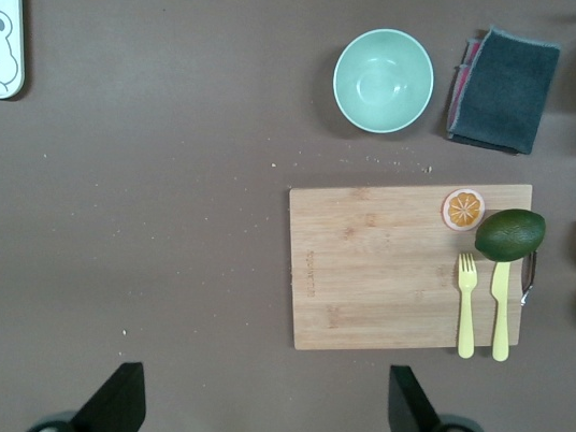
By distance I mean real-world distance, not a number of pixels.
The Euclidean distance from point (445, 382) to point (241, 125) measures 19 inches.
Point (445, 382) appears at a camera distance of 24 inches.
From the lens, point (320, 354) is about 24 inches away.
